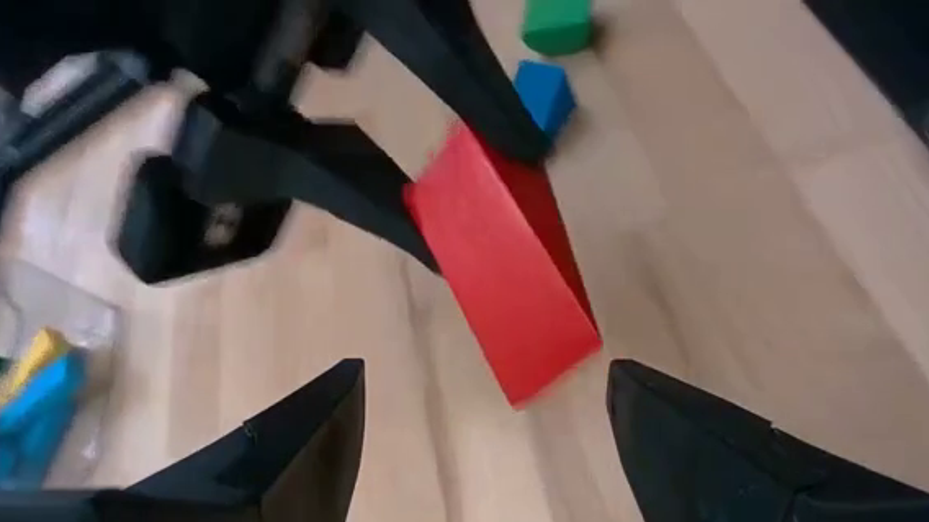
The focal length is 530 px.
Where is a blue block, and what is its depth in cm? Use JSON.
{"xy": [540, 81], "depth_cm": 27.2}
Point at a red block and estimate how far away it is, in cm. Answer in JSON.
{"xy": [483, 205], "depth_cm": 12.3}
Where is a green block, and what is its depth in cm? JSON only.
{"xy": [552, 41], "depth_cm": 29.6}
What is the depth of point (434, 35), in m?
0.12
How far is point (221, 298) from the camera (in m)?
0.37
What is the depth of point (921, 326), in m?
0.18
